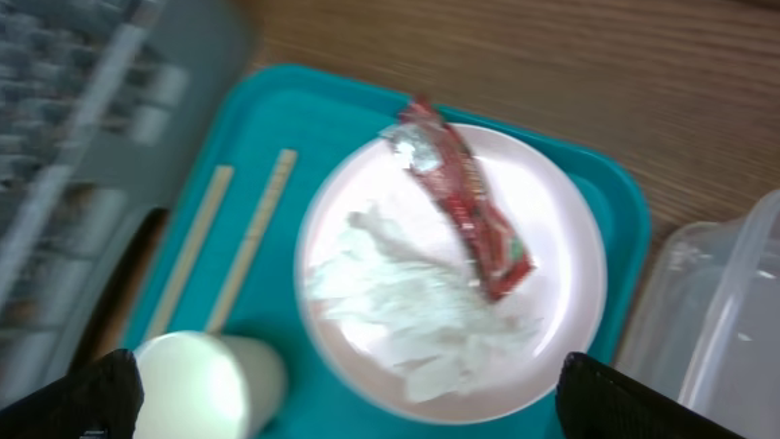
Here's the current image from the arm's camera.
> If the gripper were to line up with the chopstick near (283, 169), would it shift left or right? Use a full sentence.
With respect to the fingers, the chopstick near (283, 169) is located on the left.
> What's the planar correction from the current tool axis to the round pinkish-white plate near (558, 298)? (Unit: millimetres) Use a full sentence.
In the gripper's own frame, pointing the fingers straight at the round pinkish-white plate near (558, 298) calls for a shift of 127 mm to the right and 84 mm down.
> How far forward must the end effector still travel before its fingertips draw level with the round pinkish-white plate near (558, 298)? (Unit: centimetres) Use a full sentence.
The fingertips would draw level with the round pinkish-white plate near (558, 298) after a forward move of 14.8 cm.
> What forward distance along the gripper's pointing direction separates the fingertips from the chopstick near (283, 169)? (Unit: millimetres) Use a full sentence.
Moving straight along its axis, the tool tip reaches the level of the chopstick near (283, 169) after 239 mm.
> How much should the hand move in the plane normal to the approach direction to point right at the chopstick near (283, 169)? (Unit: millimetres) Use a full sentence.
To line the gripper up with the chopstick near (283, 169) in its own frame, it should move 48 mm to the left and 33 mm down.
